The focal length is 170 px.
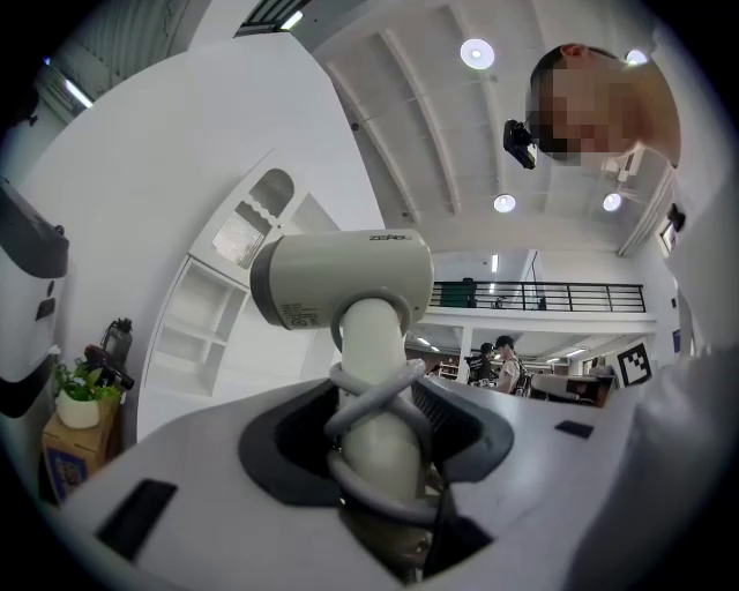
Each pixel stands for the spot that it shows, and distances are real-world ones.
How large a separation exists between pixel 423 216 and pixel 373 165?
2401 mm

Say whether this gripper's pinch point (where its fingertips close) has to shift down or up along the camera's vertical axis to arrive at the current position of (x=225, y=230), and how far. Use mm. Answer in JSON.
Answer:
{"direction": "up", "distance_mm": 311}

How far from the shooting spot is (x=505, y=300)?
407.5cm

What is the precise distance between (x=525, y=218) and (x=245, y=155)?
21.589ft

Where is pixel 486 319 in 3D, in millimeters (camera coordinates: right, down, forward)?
(2802, 614, 3821)

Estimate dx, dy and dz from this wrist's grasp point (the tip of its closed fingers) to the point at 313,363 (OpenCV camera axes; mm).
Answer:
(-446, 458, 1095)

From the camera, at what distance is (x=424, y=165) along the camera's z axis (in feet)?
13.629

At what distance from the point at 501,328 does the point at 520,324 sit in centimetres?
45.5

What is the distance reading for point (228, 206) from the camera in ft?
1.754

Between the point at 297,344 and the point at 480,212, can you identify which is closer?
the point at 297,344

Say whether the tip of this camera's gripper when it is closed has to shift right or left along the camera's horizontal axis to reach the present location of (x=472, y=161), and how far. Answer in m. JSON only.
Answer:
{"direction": "right", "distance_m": 2.698}

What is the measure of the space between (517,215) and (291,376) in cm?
672.2

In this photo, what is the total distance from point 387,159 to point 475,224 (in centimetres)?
331.2

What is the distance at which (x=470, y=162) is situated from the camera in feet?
12.106

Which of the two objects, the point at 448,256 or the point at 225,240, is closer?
the point at 225,240

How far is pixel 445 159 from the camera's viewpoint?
3.766m

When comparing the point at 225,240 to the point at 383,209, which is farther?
the point at 383,209

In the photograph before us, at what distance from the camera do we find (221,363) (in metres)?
0.548

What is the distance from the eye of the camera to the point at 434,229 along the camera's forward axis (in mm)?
5530

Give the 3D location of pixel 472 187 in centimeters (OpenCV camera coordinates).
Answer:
(297.9, -318.6, 429.1)

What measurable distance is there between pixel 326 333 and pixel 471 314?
3969mm

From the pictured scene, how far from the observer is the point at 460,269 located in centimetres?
603.8

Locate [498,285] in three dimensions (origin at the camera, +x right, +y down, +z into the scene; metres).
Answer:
(3.450, -0.237, 4.186)

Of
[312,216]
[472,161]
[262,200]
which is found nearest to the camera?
[262,200]

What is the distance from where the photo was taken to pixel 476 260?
5.464 metres

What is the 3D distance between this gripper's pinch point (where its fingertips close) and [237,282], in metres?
0.765

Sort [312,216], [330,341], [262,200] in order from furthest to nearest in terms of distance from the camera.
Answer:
[330,341] → [312,216] → [262,200]
